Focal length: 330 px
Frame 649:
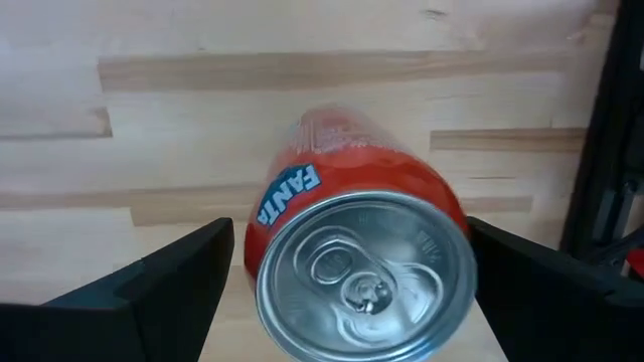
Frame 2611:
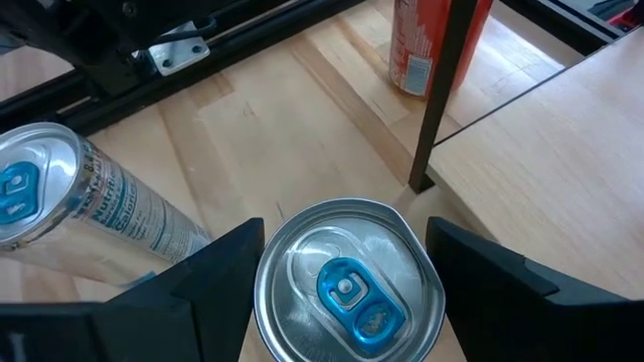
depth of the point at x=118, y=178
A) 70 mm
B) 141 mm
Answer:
B)
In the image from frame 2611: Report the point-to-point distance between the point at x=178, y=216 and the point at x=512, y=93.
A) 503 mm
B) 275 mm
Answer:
B)
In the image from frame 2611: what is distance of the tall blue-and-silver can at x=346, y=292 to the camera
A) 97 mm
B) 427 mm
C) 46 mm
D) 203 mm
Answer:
A)
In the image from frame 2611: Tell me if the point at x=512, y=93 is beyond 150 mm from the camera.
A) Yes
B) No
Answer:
A)
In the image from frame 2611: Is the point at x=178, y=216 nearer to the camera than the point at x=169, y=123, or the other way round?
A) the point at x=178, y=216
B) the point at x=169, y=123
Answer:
A)
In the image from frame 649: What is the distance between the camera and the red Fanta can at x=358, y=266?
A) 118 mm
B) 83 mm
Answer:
B)
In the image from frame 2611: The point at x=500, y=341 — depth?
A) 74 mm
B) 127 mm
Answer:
A)
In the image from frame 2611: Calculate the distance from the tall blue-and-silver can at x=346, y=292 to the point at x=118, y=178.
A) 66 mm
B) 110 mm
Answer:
B)
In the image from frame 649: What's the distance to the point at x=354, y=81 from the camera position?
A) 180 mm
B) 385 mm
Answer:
A)
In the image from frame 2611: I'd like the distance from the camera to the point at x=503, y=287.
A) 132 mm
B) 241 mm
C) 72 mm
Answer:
C)
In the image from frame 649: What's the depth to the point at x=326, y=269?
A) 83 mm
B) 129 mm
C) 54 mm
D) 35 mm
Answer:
A)
